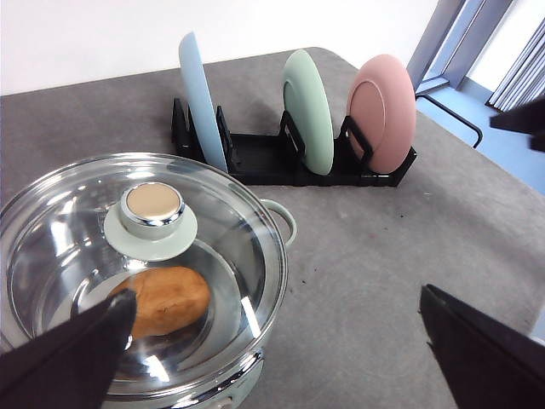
Query: Has the surface at (163, 74) got more than 1000 mm of space between it and the camera?
Result: No
Query: Could you estimate how far the surface at (467, 227) is from the camera?
Result: 708 mm
Query: What's the camera's distance to the surface at (403, 53)?
Result: 1593 mm
Query: The surface at (422, 378): more than 830 mm from the lens or not?
Result: No
